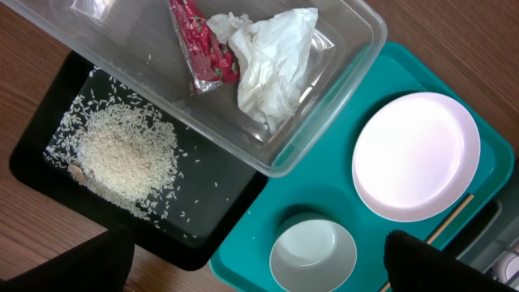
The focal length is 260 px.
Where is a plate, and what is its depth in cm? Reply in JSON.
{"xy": [417, 151], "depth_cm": 38.3}
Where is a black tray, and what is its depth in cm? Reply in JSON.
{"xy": [186, 255], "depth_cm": 38.4}
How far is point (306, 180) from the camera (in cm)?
38.3
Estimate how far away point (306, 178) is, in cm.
38.2
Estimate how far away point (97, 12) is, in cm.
31.3
